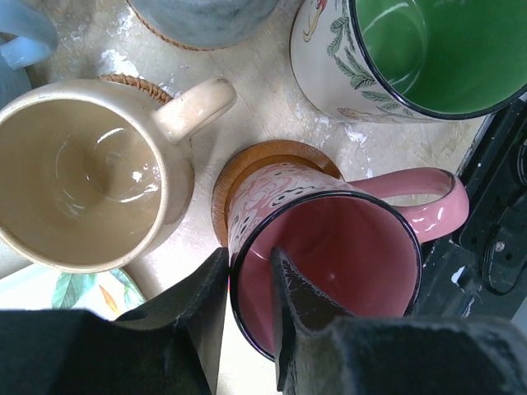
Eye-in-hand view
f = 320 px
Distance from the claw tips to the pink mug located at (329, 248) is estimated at 0.086m.
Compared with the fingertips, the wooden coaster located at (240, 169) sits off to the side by 0.012m to the left.
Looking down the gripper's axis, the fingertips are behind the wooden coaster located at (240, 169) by 0.097m.
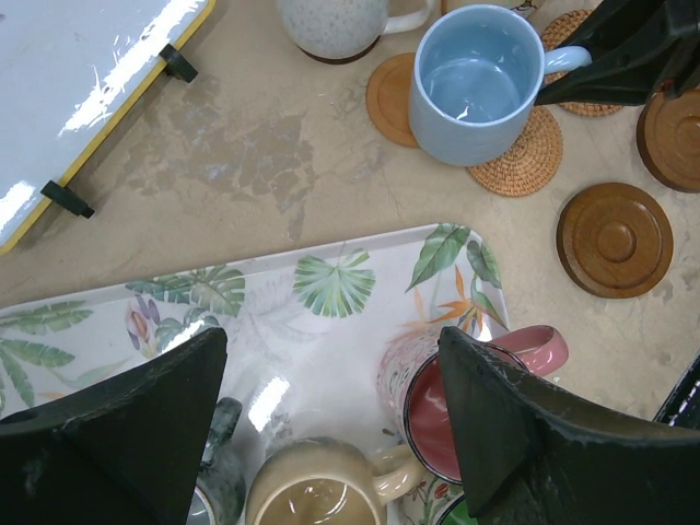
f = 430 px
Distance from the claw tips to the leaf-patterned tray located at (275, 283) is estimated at 0.232m.
